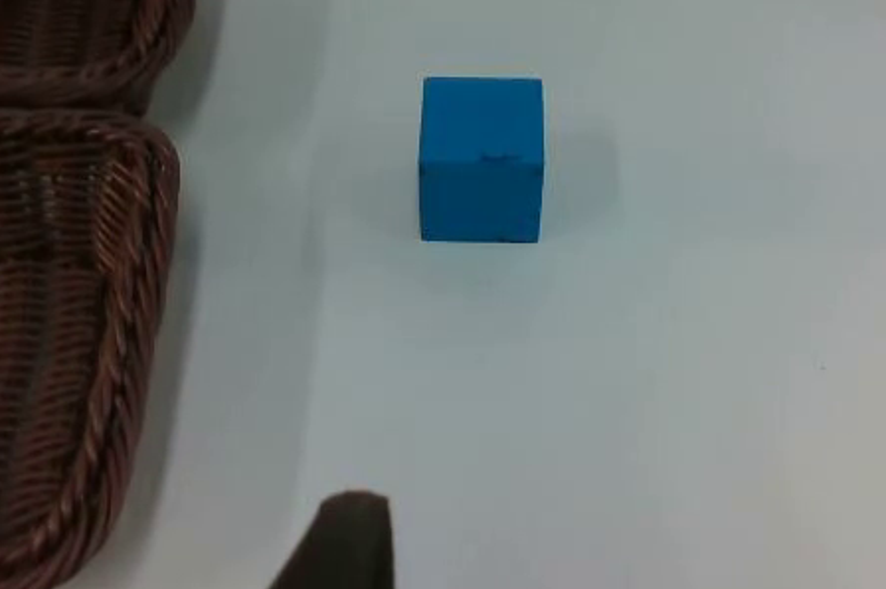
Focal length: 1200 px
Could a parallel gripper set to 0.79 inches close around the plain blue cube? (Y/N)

N

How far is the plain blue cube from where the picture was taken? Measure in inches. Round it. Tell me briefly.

Maybe 19 inches.

